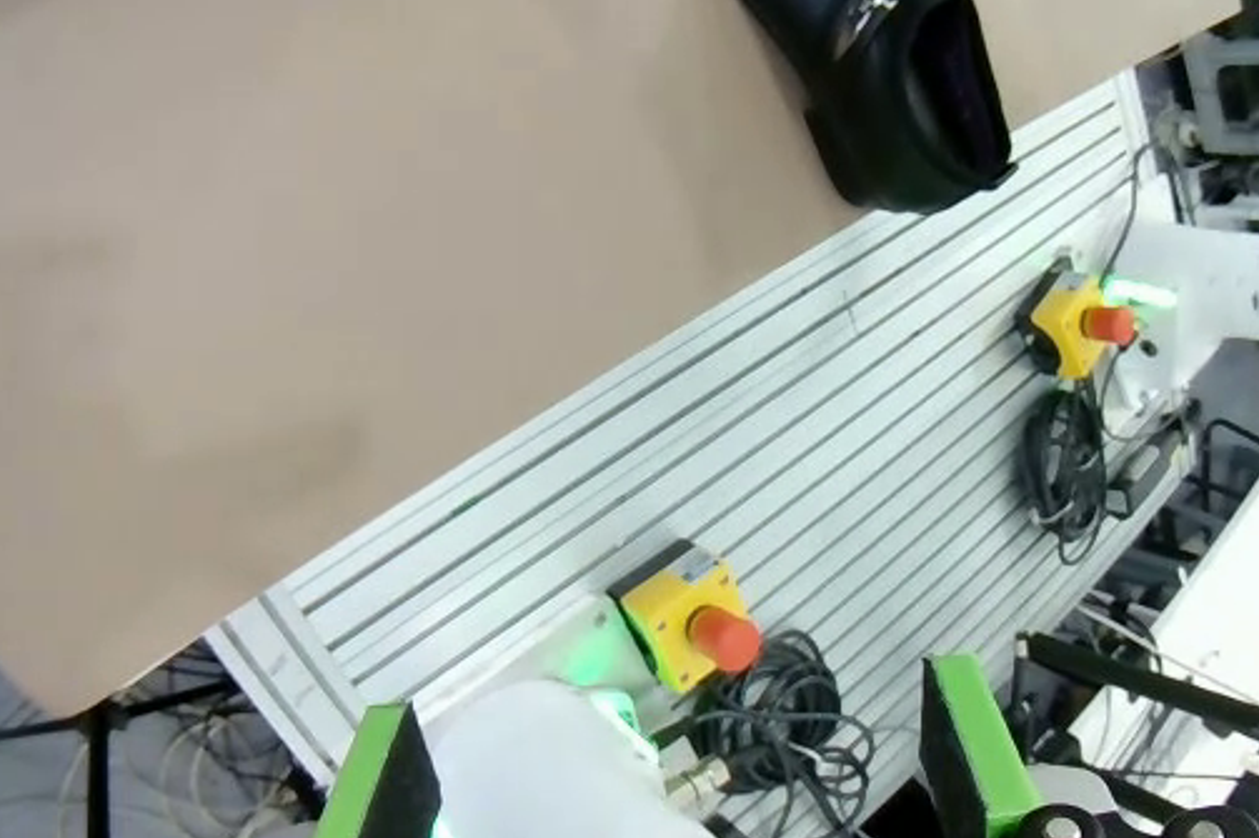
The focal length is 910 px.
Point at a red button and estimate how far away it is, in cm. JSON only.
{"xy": [727, 636], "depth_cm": 59.3}
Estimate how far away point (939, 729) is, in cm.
12.6
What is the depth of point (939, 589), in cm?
86.5
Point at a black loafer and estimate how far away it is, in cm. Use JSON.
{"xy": [862, 3], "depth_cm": 40.9}
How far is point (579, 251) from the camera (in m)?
0.433
